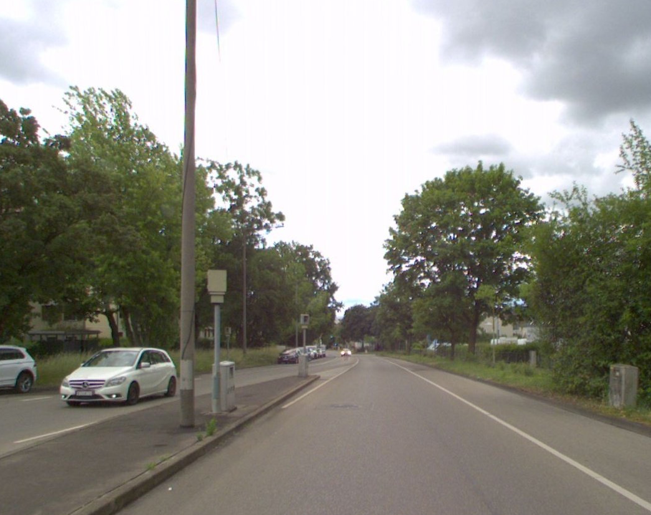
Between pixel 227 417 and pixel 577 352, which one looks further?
pixel 577 352

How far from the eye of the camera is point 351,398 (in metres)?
16.8

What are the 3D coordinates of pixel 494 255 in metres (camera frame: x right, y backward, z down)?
(10.73, -37.40, -0.03)

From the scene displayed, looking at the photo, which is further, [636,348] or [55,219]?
[55,219]

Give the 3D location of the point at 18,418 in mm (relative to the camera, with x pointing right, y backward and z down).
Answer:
(-6619, -13393, 3485)

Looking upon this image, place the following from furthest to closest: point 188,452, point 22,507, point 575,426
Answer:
point 575,426
point 188,452
point 22,507

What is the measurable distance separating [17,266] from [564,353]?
807 inches

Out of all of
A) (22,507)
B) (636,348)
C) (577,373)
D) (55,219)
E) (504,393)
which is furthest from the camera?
(55,219)

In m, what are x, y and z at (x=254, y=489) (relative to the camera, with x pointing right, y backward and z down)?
(-0.75, -6.29, 2.45)

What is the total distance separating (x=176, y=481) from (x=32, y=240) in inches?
804

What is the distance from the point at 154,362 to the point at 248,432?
781cm

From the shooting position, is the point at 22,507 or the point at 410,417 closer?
the point at 22,507

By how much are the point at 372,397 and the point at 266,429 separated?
22.2 feet

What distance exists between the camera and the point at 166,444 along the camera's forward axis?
8544 millimetres

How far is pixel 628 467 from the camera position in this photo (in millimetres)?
6879

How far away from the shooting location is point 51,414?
45.9ft

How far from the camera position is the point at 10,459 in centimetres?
775

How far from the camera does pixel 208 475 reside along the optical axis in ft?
22.9

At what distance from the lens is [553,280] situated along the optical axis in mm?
15555

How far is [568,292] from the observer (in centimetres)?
1457

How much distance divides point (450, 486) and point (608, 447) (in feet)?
11.5

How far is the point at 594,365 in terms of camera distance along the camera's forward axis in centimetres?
1507

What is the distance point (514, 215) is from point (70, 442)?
114 feet
